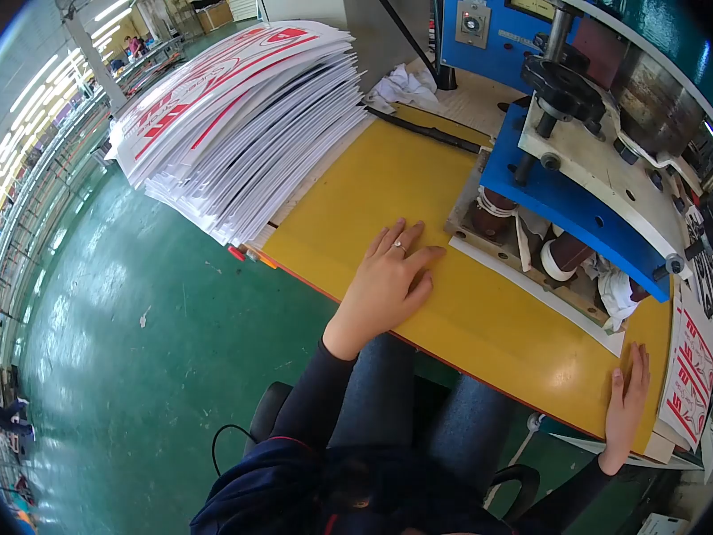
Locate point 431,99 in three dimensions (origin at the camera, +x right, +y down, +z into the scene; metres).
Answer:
(0.155, -0.349, 0.474)

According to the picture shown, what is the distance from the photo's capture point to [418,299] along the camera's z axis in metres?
0.300

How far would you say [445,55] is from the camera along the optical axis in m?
0.374

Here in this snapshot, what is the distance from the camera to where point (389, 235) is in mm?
338

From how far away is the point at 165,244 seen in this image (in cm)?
142.3

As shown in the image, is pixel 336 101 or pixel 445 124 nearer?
pixel 336 101

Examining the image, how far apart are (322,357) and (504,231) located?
26.7cm

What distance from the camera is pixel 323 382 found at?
1.070 feet

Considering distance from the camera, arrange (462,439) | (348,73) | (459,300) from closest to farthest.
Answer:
(459,300) → (348,73) → (462,439)

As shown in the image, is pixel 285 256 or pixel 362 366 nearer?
pixel 285 256

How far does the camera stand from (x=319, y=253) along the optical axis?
0.357m

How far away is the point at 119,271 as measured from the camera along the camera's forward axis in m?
1.393

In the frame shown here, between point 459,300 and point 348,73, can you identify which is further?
point 348,73

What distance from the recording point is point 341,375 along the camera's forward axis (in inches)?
13.07

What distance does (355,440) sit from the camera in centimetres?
43.5

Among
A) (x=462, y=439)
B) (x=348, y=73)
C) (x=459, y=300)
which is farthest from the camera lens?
(x=462, y=439)

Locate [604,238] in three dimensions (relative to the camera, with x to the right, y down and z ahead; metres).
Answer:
(0.240, -0.031, 0.181)

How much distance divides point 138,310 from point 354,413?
5.040ft

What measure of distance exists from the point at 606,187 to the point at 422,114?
1.284 feet

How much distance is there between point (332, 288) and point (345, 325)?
67mm

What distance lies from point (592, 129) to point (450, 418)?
0.515 metres

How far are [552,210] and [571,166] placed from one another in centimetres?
5.8

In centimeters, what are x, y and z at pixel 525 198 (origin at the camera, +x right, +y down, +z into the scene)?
(15.2, -6.3, 20.7)
